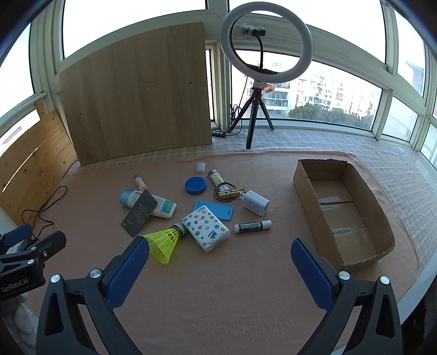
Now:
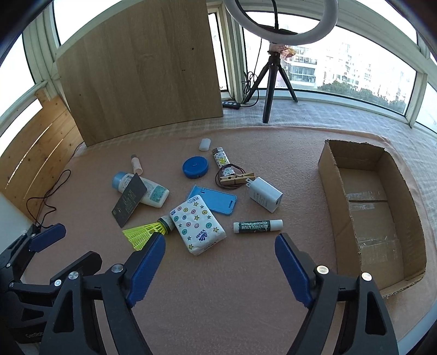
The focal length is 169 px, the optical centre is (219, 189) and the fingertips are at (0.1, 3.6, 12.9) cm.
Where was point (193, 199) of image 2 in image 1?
[201, 208]
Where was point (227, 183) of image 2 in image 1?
[224, 197]
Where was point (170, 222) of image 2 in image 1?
[182, 228]
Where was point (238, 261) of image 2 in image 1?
[242, 254]
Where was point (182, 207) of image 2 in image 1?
[192, 214]
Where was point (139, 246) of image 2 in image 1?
[161, 245]
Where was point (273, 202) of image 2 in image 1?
[263, 208]
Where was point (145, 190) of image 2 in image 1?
[156, 204]
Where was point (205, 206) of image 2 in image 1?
[211, 213]
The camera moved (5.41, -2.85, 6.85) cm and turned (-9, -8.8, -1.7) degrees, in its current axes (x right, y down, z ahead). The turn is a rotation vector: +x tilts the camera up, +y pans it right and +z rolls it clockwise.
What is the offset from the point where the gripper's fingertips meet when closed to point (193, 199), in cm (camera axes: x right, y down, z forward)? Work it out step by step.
Match in image 1: (201, 208)
Lens distortion: small
With the camera's turn undone = (201, 208) rotated by (9, 8.8, 1.7) degrees = (227, 181)
Disparity in x = 227 − 193 = 34 px
Pixels from centre = 227 − 219 = 8 px
Depth = (focal length × move right − pixels from centre × move ahead) ÷ disparity = (169 × 5.41 − 8 × 6.85) ÷ 34 = (914.29 − 54.8) ÷ 34 = 859.49 ÷ 34 = 25.3 cm
Right of the camera = (x − centre x) × depth ÷ focal length = (193 − 219) × 25.3 ÷ 169 = -3.9 cm
Down from the camera = (y − centre y) × depth ÷ focal length = (199 − 189) × 25.3 ÷ 169 = 1.5 cm
From the fingertips = (right, down, depth) − fingertips = (-3.9, 1.5, 25.3) − (0.1, 3.6, 12.9) = (-4.0, -2.1, 12.4) cm
Between the fingers? no
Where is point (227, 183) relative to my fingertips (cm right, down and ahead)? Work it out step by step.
Match in image 1: (224, 197)
Lens distortion: small
With the camera's turn undone = (224, 197) rotated by (9, 8.8, 1.7) degrees = (251, 171)
Disparity in x = 251 − 227 = 24 px
Pixels from centre = 251 − 219 = 32 px
Depth = (focal length × move right − pixels from centre × move ahead) ÷ disparity = (169 × 5.41 − 32 × 6.85) ÷ 24 = (914.29 − 219.2) ÷ 24 = 695.09 ÷ 24 = 29.0 cm
Right of the camera = (x − centre x) × depth ÷ focal length = (227 − 219) × 29.0 ÷ 169 = 1.4 cm
Down from the camera = (y − centre y) × depth ÷ focal length = (183 − 189) × 29.0 ÷ 169 = -1.0 cm
From the fingertips = (right, down, depth) − fingertips = (1.4, -1.0, 29.0) − (0.1, 3.6, 12.9) = (1.3, -4.6, 16.1) cm
Between the fingers? no
